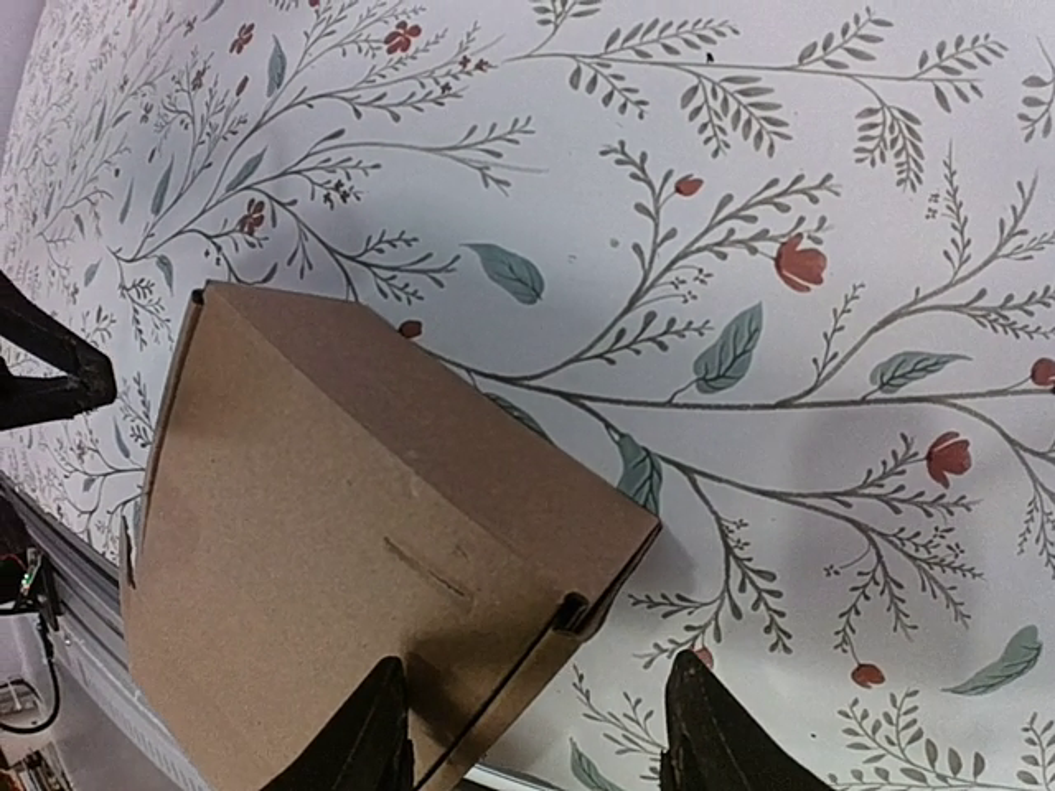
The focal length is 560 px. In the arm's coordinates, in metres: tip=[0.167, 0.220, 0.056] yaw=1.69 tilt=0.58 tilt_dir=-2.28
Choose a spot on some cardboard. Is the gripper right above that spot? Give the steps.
Cardboard: at (350, 511)
Going straight down, the gripper lands at: (536, 681)
Offset right in the picture ~ -0.031 m
Offset up in the picture ~ 0.032 m
Picture right, in the arm's axes = (cos(yaw), sin(yaw)) = (cos(1.69), sin(1.69)) = (-0.119, 0.993)
Picture up, in the arm's axes = (-sin(yaw), cos(yaw)) = (-0.993, -0.119)
Move = offset right * picture right + offset up * picture up = -0.031 * (-0.119, 0.993) + 0.032 * (-0.993, -0.119) = (-0.028, -0.035) m
New position = tip + move = (0.167, 0.220) + (-0.028, -0.035) = (0.139, 0.185) m
Distance to move = sqrt((-0.028)**2 + (-0.035)**2) = 0.045 m
Lined up (within 0.02 m)? 0.045 >= 0.02, so no
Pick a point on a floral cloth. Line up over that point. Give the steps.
Floral cloth: at (734, 251)
Going straight down, the gripper lands at: (536, 681)
Offset right in the picture ~ 0.031 m
Offset up in the picture ~ 0.084 m
Picture right, in the arm's axes = (cos(yaw), sin(yaw)) = (cos(1.69), sin(1.69)) = (-0.119, 0.993)
Picture up, in the arm's axes = (-sin(yaw), cos(yaw)) = (-0.993, -0.119)
Move = offset right * picture right + offset up * picture up = 0.031 * (-0.119, 0.993) + 0.084 * (-0.993, -0.119) = (-0.087, 0.021) m
New position = tip + move = (0.167, 0.220) + (-0.087, 0.021) = (0.080, 0.241) m
Distance to move = sqrt((-0.087)**2 + 0.021**2) = 0.089 m
Already lined up (within 0.02 m)? 0.089 >= 0.02, so no
